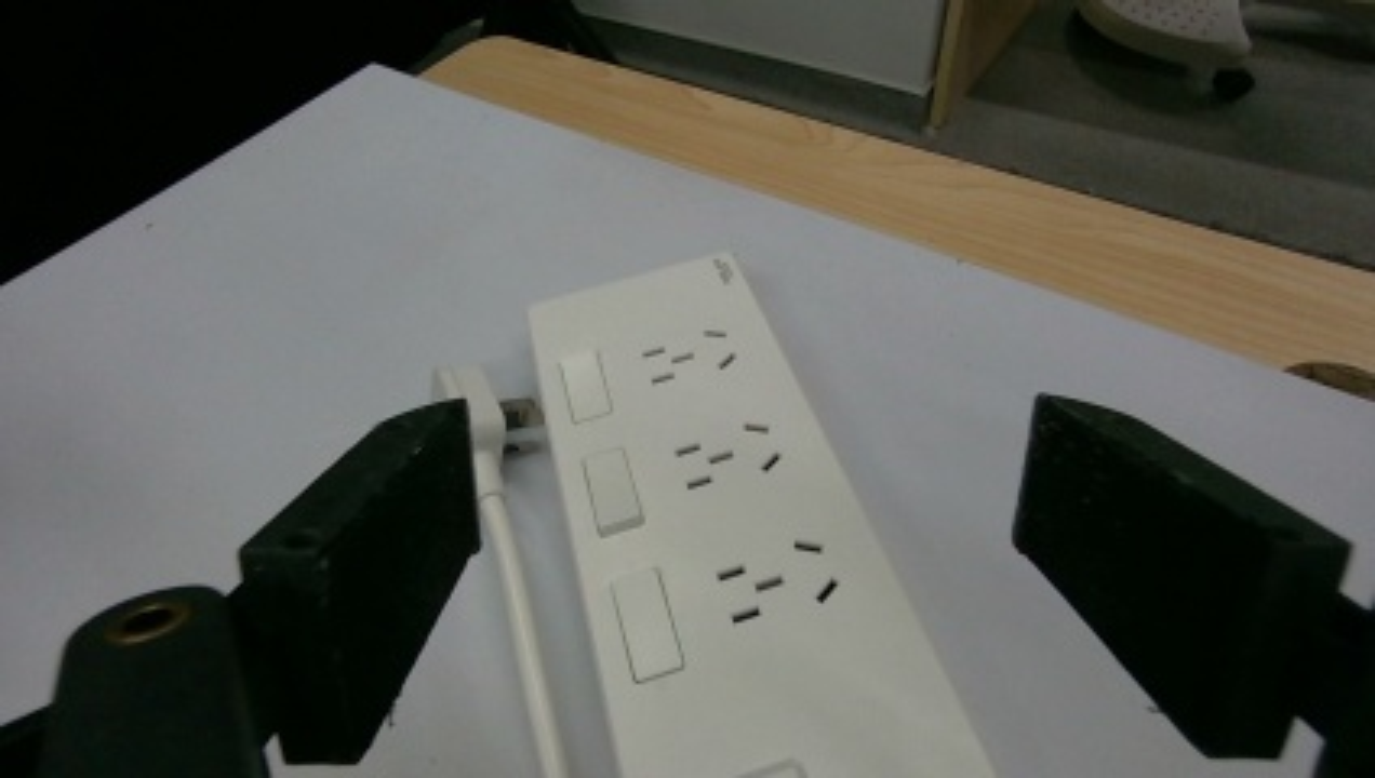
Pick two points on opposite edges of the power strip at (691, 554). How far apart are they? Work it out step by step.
Physical size ≈ 8.4 cm
Endpoints: (583, 582), (863, 512)
Size in the image = √((863 - 583)² + (582 - 512)²) = 289 px
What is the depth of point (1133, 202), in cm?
120.7
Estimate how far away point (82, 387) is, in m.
0.31
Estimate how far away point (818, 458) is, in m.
0.22
